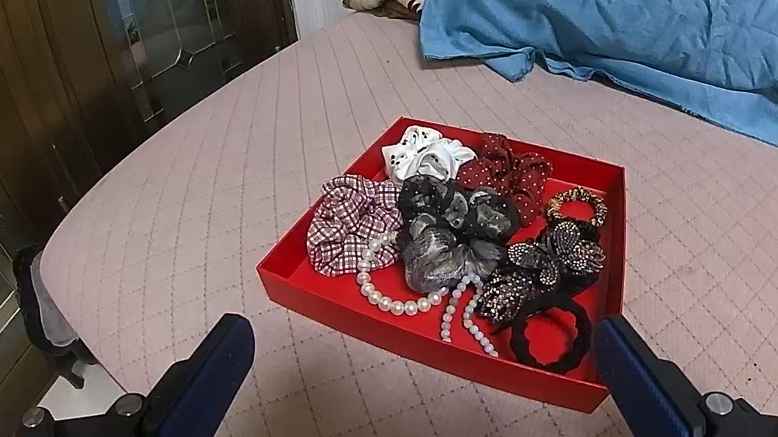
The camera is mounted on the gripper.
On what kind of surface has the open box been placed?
The box rests on a pale pink surface with a quilted, diamond-like pattern.
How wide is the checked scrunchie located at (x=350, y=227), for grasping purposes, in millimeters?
54
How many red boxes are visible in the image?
One red box.
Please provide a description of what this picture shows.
The picture shows an open red box of assorted scrunchies and beaded hair accessories on a pink quilted surface, with a blue cloth behind it and two dark gripper fingers in the foreground.
